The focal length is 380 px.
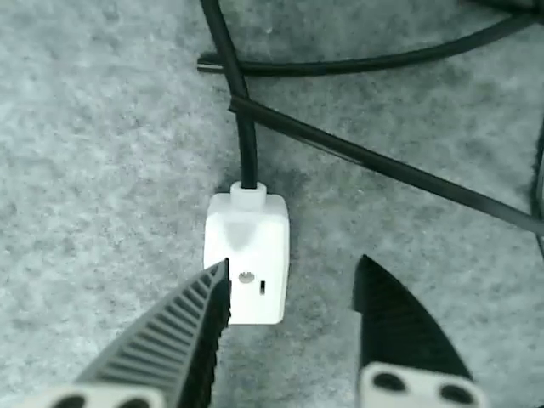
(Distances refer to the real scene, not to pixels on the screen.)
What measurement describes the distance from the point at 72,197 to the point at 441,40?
14.0 centimetres

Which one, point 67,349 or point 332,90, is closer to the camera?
point 332,90

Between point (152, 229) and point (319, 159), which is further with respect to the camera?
point (152, 229)

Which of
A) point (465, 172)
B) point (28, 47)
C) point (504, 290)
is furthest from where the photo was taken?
point (504, 290)

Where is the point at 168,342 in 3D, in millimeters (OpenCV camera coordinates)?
(-23, 32, 89)

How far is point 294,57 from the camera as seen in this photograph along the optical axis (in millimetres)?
116

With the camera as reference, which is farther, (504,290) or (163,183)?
(504,290)

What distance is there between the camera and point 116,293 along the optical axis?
0.581 ft

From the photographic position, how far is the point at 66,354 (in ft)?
0.637

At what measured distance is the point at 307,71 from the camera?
0.117 m

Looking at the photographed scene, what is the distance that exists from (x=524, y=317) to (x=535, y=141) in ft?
0.325

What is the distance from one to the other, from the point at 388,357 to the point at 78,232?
13.1 centimetres

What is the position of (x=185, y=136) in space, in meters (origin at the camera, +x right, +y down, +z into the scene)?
(-0.029, -0.024, 0.133)

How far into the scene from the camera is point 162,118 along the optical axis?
0.129 metres

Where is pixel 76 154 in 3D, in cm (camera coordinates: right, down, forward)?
(-7.0, -1.9, 13.9)

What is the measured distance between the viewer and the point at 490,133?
13.0 centimetres

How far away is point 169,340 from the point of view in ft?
0.294

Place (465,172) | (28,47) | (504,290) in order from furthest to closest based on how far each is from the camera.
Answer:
(504,290), (465,172), (28,47)

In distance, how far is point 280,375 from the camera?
200 mm

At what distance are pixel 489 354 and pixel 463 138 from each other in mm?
135

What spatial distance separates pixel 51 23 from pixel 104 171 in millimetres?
51

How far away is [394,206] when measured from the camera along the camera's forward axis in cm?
14.9

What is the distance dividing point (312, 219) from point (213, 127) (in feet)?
0.176
